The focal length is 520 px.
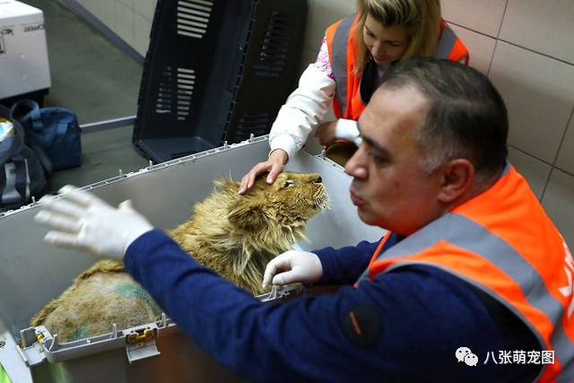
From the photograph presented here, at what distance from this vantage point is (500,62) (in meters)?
1.84

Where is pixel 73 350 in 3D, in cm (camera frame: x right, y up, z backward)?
(-40, -30, -97)

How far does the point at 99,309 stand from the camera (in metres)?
1.23

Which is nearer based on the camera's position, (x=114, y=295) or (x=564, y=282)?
(x=564, y=282)

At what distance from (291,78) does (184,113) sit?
66cm

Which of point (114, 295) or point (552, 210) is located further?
point (552, 210)

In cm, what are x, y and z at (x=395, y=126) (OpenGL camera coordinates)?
(16, 10, -77)

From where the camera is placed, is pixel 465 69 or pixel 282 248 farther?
pixel 282 248

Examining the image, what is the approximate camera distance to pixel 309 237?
1.86 m

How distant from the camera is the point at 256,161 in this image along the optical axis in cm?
183

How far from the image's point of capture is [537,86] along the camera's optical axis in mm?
1741

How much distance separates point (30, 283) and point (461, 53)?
4.77 feet

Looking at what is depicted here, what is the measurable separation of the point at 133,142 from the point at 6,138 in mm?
802

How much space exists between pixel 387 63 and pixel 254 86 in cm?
106

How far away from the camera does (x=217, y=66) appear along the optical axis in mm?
2883

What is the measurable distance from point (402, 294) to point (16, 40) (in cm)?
278

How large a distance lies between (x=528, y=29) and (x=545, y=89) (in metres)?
0.21

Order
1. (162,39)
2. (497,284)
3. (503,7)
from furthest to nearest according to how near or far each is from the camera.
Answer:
(162,39) > (503,7) > (497,284)

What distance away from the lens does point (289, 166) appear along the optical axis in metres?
1.84

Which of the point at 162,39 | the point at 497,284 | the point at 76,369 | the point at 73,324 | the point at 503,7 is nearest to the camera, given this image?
the point at 497,284

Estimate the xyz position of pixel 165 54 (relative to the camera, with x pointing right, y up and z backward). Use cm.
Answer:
(-64, 73, -273)

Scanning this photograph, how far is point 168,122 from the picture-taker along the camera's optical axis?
2.91 m

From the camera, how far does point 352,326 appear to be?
2.34 ft
